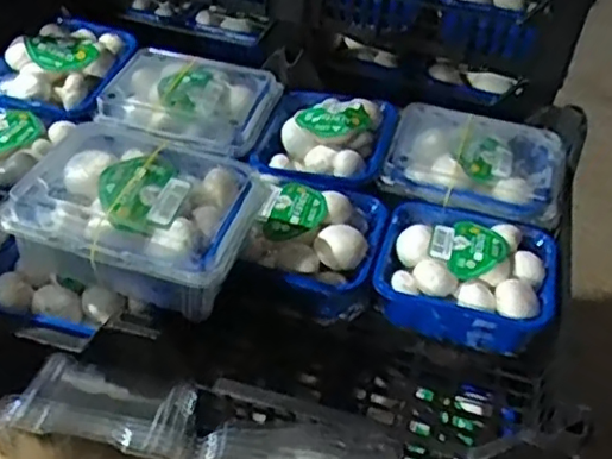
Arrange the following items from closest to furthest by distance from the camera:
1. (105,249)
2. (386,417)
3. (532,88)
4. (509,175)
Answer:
(105,249), (386,417), (509,175), (532,88)

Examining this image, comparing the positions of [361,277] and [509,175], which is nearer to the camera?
[361,277]

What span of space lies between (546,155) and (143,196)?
416mm

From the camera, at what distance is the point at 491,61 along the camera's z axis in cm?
79.8

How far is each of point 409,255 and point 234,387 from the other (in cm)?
19.5

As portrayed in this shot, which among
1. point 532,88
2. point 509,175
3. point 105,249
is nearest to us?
point 105,249

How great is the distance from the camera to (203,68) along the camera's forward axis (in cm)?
74.7

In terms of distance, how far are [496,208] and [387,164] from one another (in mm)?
106

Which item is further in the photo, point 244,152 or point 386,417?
point 244,152

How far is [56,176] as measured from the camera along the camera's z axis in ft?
1.72

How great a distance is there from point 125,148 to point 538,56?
458mm

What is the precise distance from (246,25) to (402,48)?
0.602 feet

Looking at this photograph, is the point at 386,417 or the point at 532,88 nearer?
the point at 386,417

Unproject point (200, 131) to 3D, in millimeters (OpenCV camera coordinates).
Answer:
(-102, -94, 697)

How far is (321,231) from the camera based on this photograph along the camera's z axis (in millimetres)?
611

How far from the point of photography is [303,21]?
0.81m

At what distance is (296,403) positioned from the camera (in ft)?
1.68

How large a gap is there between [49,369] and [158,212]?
5.39 inches

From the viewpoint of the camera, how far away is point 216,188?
1.811 ft

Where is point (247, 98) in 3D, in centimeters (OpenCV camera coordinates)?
(-6.0, -13.4, 74.1)

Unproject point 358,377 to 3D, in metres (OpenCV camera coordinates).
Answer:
(0.043, 0.121, 0.595)

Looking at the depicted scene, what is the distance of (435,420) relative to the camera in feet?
1.92

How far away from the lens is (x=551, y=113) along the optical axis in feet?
2.41
